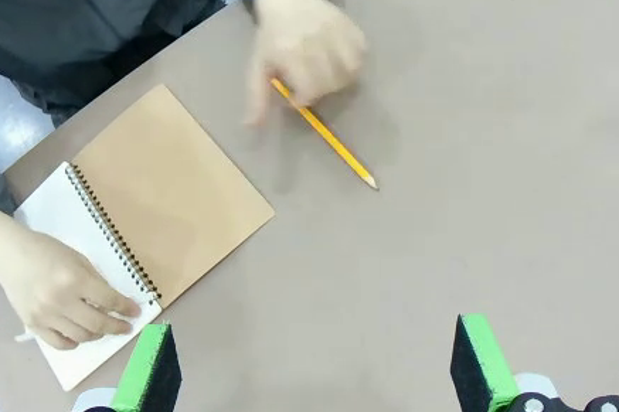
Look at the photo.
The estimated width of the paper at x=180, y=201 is 13.2 cm.
